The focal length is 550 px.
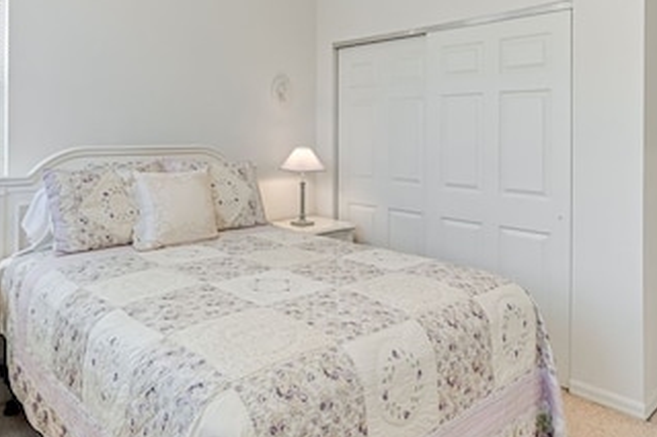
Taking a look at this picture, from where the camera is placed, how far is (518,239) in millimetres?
3312

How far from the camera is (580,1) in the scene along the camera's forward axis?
9.37 ft

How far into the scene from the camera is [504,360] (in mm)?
2132

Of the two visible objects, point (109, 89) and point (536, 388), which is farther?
point (109, 89)

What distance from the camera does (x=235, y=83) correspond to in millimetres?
3799

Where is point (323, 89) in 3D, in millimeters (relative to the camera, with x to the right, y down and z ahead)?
(-48, -1041, 4296)

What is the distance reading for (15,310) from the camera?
243 cm

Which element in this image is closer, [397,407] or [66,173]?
[397,407]

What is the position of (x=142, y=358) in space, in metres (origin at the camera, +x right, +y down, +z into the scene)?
(-0.53, 0.38, 1.60)

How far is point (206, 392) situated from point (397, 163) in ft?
8.93

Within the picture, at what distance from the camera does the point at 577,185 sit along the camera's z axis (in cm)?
303

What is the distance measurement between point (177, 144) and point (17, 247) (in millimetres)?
1148

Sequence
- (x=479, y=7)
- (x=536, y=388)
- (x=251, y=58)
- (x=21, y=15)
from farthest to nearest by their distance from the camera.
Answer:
(x=251, y=58) → (x=479, y=7) → (x=21, y=15) → (x=536, y=388)

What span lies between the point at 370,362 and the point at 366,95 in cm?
272

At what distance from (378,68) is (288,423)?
300 centimetres

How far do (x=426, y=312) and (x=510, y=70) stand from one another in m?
1.88

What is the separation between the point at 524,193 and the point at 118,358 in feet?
7.90

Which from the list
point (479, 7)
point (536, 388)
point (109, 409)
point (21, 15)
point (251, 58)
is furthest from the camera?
point (251, 58)

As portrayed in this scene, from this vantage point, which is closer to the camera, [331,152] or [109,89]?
[109,89]

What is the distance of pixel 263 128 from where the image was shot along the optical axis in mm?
4020

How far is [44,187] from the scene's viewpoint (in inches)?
105

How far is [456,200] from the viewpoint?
357 centimetres

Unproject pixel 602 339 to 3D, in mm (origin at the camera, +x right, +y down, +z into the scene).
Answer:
(1376, 583, 3050)
